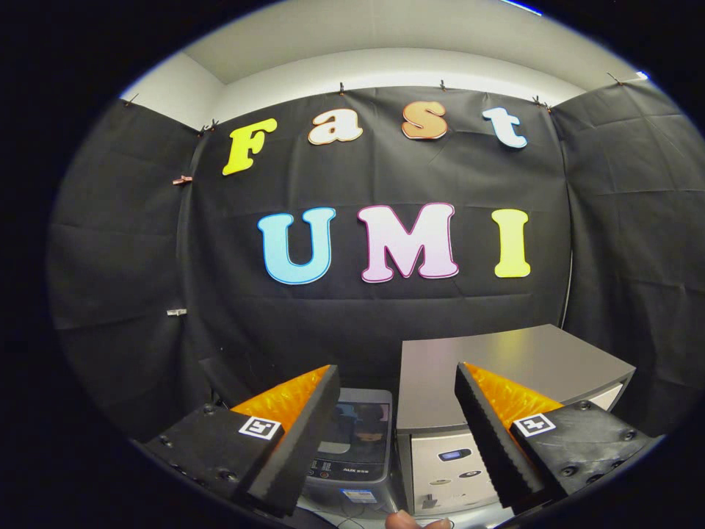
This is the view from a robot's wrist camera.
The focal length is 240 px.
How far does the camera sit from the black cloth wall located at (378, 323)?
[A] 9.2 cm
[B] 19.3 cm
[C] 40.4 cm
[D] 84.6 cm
D
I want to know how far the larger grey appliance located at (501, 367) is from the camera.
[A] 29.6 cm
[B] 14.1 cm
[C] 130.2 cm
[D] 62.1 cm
A
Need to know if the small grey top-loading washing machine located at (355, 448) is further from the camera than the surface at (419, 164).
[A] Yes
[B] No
B
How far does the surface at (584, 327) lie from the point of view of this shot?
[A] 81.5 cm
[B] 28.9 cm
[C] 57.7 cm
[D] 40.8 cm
C
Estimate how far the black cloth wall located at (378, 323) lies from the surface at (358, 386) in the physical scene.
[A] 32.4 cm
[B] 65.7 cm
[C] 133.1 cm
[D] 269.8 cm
A
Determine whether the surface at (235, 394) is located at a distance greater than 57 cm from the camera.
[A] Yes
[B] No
A
